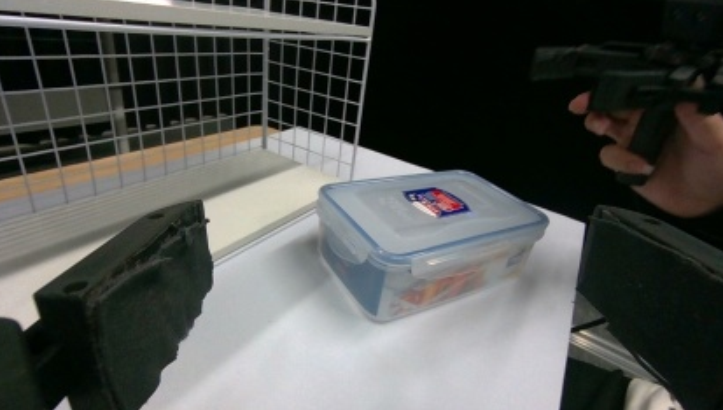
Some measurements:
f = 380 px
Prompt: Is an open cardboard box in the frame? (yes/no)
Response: no

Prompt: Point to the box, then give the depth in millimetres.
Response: (429, 239), 289 millimeters

